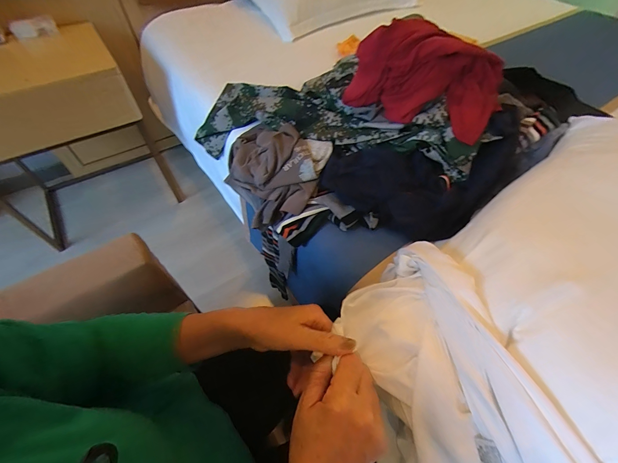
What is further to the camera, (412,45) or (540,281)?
(412,45)

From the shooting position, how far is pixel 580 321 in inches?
10.35

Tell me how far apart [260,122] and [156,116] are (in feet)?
2.923

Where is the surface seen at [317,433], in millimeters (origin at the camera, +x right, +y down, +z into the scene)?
(7, 177, 249)

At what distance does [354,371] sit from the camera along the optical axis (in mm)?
275

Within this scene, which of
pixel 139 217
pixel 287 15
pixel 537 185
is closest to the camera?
pixel 537 185

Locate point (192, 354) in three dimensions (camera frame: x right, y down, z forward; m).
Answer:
(-0.143, 0.152, 0.350)

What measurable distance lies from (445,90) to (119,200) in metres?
1.403

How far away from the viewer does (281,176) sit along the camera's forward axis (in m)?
0.596

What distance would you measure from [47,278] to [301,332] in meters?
0.455

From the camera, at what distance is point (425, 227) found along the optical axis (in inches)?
20.06

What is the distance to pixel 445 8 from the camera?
134.5 centimetres

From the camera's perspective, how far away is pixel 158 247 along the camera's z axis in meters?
1.250

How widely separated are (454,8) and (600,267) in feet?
5.258

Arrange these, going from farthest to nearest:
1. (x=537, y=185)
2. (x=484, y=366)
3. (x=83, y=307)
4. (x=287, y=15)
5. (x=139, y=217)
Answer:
(x=139, y=217) > (x=287, y=15) > (x=83, y=307) > (x=537, y=185) > (x=484, y=366)

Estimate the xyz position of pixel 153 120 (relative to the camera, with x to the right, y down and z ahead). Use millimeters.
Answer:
(-761, -542, 1392)

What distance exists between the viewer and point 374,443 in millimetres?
253

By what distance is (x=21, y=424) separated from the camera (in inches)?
7.38

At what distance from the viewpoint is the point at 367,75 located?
550 mm

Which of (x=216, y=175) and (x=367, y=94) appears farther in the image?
(x=216, y=175)

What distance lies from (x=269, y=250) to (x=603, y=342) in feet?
2.214

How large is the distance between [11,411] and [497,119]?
70.3 centimetres

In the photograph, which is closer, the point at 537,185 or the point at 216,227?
the point at 537,185
